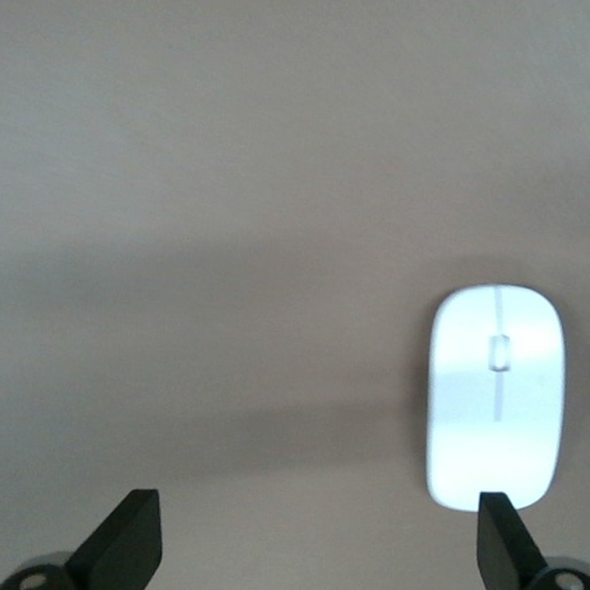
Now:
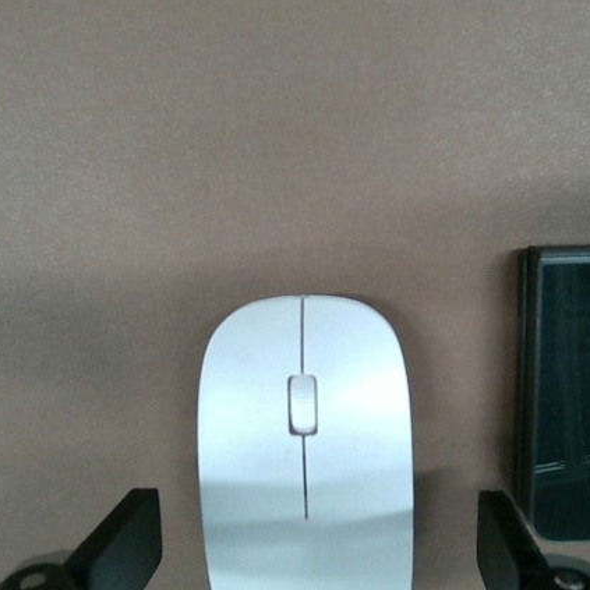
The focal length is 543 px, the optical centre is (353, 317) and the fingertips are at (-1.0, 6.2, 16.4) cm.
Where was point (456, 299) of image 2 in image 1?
out of view
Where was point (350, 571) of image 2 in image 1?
[520, 452]
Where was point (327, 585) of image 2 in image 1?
[505, 459]
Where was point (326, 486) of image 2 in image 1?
[510, 402]
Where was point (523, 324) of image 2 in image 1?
out of view
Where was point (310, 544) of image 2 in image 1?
[497, 435]
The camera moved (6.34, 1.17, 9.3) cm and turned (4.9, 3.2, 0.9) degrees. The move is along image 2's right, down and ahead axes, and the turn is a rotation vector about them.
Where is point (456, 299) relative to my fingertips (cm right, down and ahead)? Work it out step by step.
Match in image 1: out of view, so can't triangulate
Depth ≈ 15.5 cm
Right of the camera = (x − centre x) × depth ÷ focal length = (456 − 353) × 15.5 ÷ 543 = 2.9 cm
Down from the camera = (y − centre y) × depth ÷ focal length = (299 − 317) × 15.5 ÷ 543 = -0.5 cm
From the fingertips = (right, down, depth) − fingertips = (2.9, -0.5, 15.5) − (-1.0, 6.2, 16.4) = (3.9, -6.7, -0.9) cm
Would the fingertips close on that exact spot? no
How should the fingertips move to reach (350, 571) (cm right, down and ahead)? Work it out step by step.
Match in image 1: (520, 452)
Lens distortion: small
With the camera's turn undone = (520, 452) rotated by (-4.9, -3.2, -0.9) degrees = (494, 497)
Disparity in x = 494 − 350 = 144 px
Pixels from centre = 494 − 353 = 141 px
Depth = (focal length × move right − pixels from centre × move ahead) ÷ disparity = (543 × 6.34 − 141 × 9.3) ÷ 144 = (3442.62 − 1311.3) ÷ 144 = 2131.32 ÷ 144 = 14.8 cm
Right of the camera = (x − centre x) × depth ÷ focal length = (350 − 353) × 14.8 ÷ 543 = -0.1 cm
Down from the camera = (y − centre y) × depth ÷ focal length = (571 − 317) × 14.8 ÷ 543 = 6.9 cm
From the fingertips = (right, down, depth) − fingertips = (-0.1, 6.9, 14.8) − (-1.0, 6.2, 16.4) = (0.9, 0.7, -1.6) cm
Would the fingertips close on that exact spot? yes
